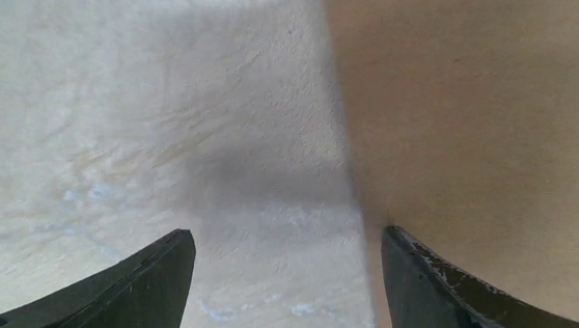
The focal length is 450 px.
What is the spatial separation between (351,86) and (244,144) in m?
0.04

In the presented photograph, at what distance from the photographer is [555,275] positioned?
6.40 inches

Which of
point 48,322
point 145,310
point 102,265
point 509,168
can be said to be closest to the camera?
point 48,322

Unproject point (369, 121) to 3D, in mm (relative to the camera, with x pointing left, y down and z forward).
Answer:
(-26, -14, 143)

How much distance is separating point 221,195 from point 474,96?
91 mm

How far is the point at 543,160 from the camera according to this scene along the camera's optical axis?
0.473 feet

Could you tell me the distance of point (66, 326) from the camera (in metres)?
0.07

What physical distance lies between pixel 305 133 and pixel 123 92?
6.0 centimetres

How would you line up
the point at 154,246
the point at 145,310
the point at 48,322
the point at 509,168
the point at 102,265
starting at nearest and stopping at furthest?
the point at 48,322, the point at 145,310, the point at 154,246, the point at 509,168, the point at 102,265

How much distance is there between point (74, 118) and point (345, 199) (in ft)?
0.31

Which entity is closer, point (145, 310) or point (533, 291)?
point (145, 310)

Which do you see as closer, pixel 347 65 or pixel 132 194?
pixel 347 65

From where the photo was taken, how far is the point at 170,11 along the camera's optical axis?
0.439 feet

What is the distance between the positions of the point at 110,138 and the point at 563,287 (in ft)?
0.57

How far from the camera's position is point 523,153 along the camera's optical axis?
0.14m

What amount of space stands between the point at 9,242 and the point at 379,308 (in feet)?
0.47

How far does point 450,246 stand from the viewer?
16.1cm

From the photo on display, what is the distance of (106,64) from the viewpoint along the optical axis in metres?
0.14

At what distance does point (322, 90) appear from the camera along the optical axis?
14.0cm

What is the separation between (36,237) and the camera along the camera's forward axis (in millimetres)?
172

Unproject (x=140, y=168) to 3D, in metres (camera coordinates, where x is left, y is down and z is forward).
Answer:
(0.051, 0.002, 0.157)

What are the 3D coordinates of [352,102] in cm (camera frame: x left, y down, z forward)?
(-2.0, -2.0, 14.1)
